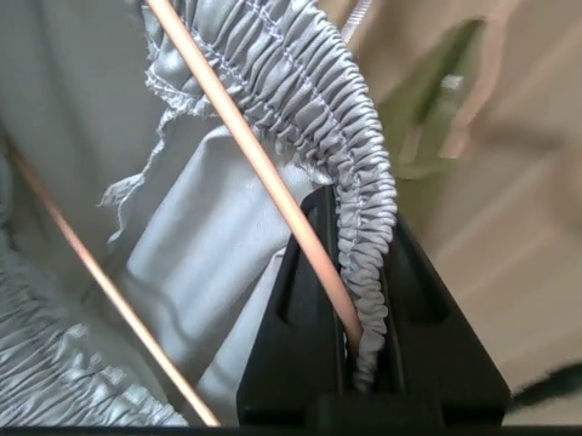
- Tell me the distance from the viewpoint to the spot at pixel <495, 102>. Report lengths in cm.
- 56.9 cm.
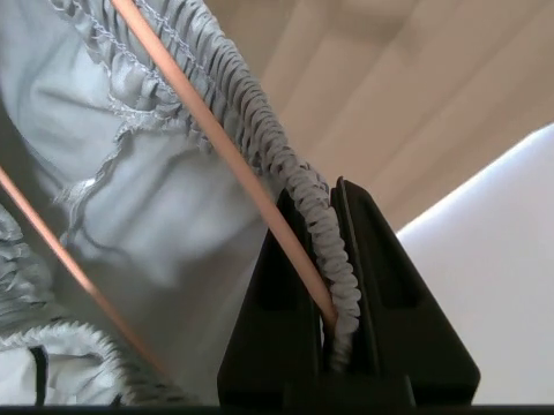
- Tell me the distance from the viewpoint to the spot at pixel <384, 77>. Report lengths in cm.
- 74.4 cm.
